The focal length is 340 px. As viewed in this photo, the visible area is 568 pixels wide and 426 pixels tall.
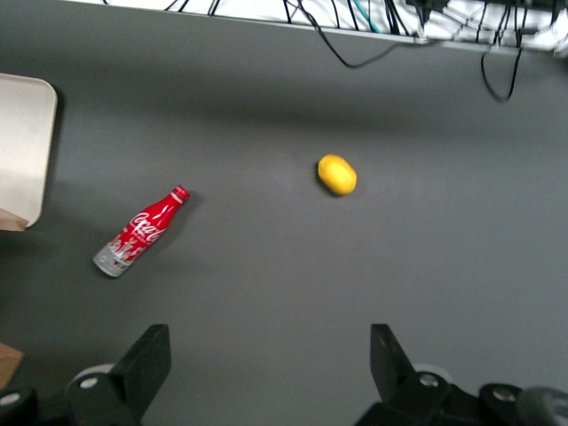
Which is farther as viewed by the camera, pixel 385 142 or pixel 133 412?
pixel 385 142

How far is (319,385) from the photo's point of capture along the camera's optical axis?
2.106 feet

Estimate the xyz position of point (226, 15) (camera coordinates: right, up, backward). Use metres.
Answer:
(-0.120, 0.387, -0.662)

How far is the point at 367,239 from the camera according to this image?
0.67 m

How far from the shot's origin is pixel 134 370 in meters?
0.11

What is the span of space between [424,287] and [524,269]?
8.79 inches

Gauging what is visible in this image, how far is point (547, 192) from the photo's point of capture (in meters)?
0.72

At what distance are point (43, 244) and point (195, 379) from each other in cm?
36.5

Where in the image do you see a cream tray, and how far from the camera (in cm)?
[22,141], 60.9 cm

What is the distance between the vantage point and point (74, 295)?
60.4 cm

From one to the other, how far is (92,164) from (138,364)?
0.61 meters

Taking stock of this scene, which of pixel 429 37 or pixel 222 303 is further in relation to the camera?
pixel 429 37

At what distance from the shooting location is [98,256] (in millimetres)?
583

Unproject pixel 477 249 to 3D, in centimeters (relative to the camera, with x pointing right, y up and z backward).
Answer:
(38.6, -7.4, -69.5)

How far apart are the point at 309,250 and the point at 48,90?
564 mm

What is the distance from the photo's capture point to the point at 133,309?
2.010 ft

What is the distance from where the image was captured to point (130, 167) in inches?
24.67

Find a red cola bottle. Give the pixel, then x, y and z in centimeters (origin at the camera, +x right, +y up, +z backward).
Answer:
[139,232], at (-24.9, -3.1, -57.2)

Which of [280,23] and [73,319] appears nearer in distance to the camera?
[73,319]
